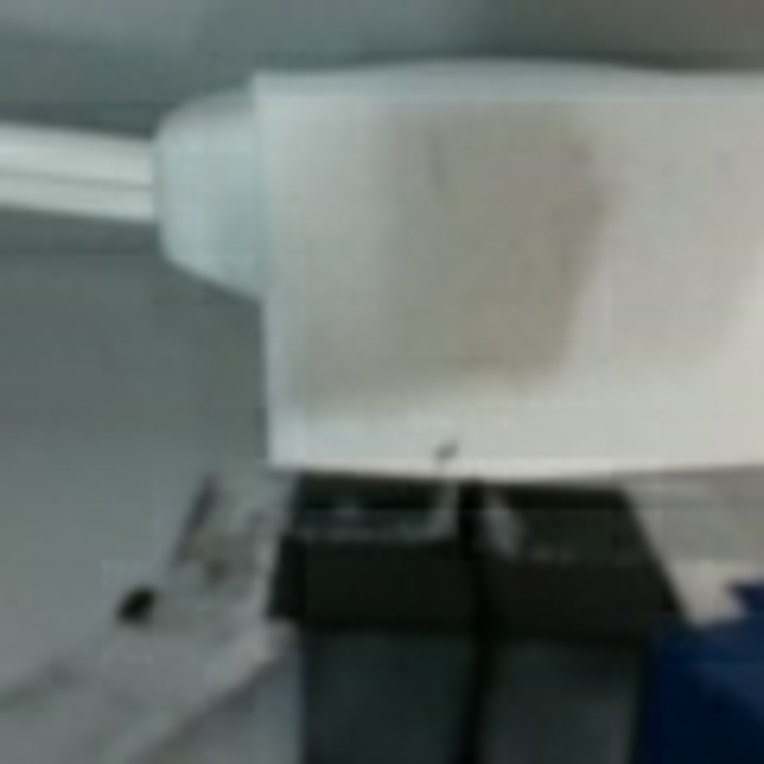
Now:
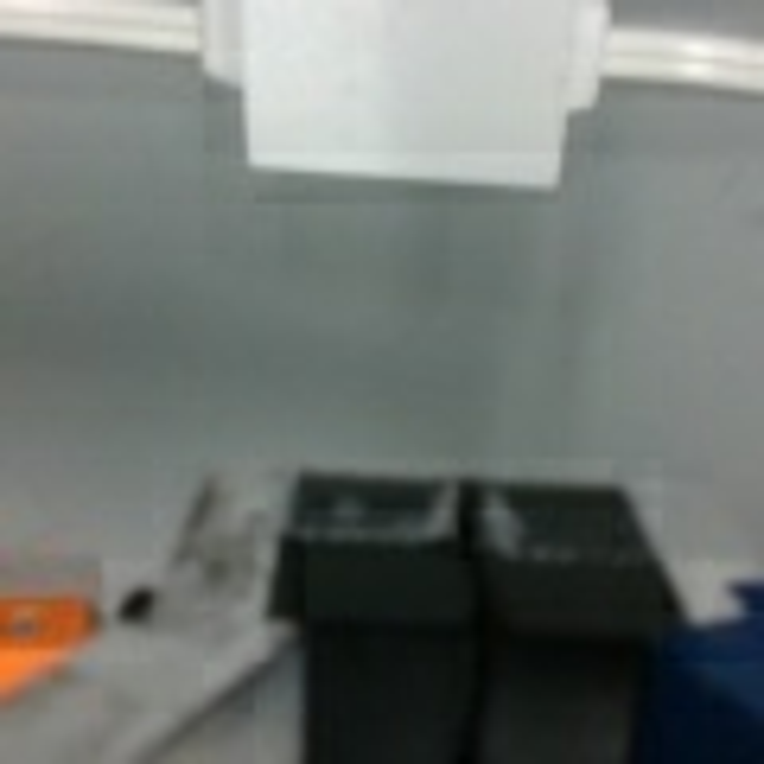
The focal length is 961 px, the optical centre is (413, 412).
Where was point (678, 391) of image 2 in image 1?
out of view
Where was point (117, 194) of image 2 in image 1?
[61, 387]
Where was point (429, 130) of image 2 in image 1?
[559, 408]
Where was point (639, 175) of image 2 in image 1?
out of view
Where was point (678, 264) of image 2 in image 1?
out of view
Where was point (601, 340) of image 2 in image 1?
out of view
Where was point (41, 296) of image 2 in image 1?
out of view
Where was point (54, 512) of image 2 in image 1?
out of view
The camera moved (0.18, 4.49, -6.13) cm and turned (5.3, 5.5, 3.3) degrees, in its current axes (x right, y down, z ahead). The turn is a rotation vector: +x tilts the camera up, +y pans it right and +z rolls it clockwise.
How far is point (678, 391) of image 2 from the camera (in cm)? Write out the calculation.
Same point in image 1: out of view, so can't triangulate
Depth by eye ≈ 18.2 cm
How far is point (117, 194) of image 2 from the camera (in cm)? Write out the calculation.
Same point in image 1: (61, 387)
Lens distortion: small
Without the rotation = (61, 387) rotated by (-5.3, -5.5, -3.3) degrees = (-47, 501)
Shift in y = 501 − 194 = 307 px
Pixels from centre = 501 − 412 = 89 px
Depth = (focal length × move down − pixels from centre × move ahead) / shift = (961 × 4.49 − 89 × (-6.13)) / 307 = (4314.89 − (-545.57)) / 307 = 4860.46 / 307 = 15.8 cm
